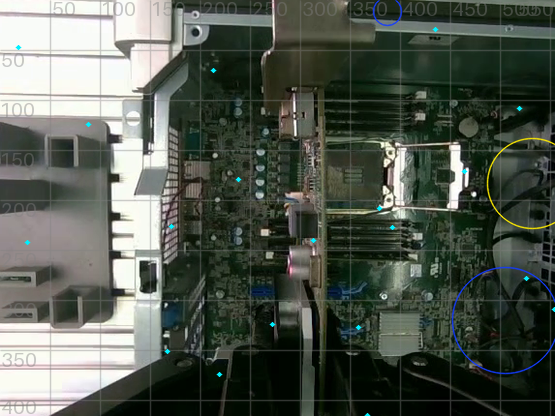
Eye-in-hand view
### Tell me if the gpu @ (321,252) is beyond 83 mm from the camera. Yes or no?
yes

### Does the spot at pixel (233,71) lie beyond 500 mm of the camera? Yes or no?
no

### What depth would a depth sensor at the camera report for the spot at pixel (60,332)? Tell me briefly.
About 395 mm.

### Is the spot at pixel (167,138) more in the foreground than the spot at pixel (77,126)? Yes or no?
yes

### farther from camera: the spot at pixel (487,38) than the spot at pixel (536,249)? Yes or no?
no

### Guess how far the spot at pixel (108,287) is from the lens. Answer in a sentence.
The spot at pixel (108,287) sits about 389 mm away.

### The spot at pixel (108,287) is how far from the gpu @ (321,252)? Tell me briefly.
About 327 mm.

